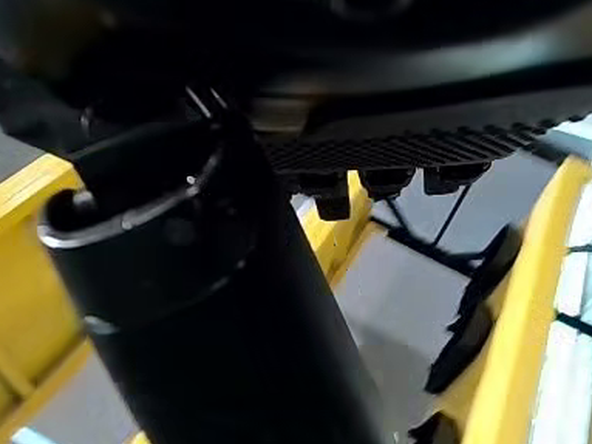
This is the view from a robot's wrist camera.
(1) Between the spot at x=379, y=163 and the spot at x=164, y=271, what's closest to the camera?
Solution: Looks like the spot at x=164, y=271.
(2) Between the spot at x=13, y=0 and the spot at x=274, y=163, what's closest to the camera?
Solution: Looks like the spot at x=13, y=0.
(3) Distance from the spot at x=278, y=140 to the spot at x=164, y=271?
Solution: The distance is about 2.4 centimetres.
(4) Can you measure the spot at x=274, y=163 to the spot at x=13, y=0?
Solution: That's roughly 3.5 centimetres.
